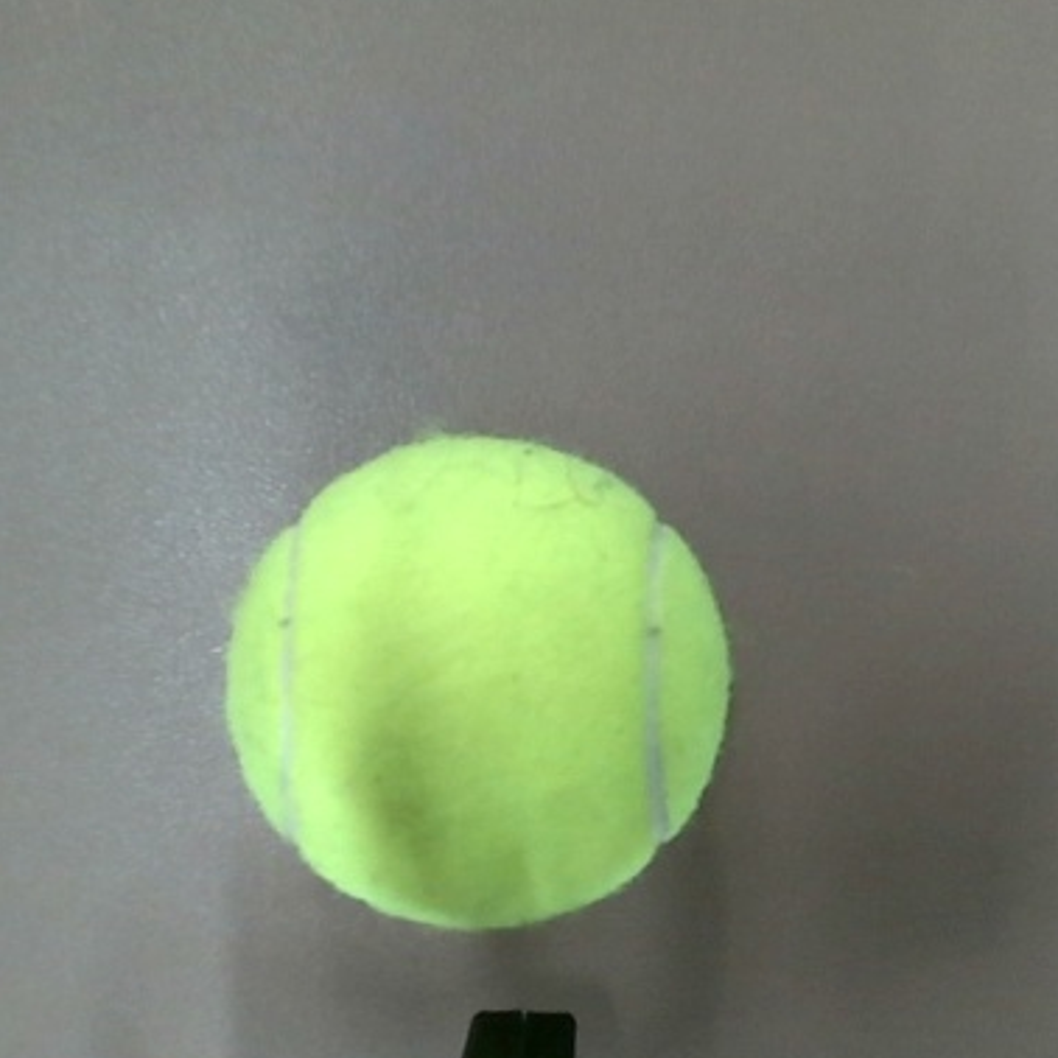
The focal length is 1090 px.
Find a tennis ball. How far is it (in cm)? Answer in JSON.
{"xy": [477, 659], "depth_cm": 12.5}
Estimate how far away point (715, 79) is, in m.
0.177
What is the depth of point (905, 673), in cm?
18.3
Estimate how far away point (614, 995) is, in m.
0.180
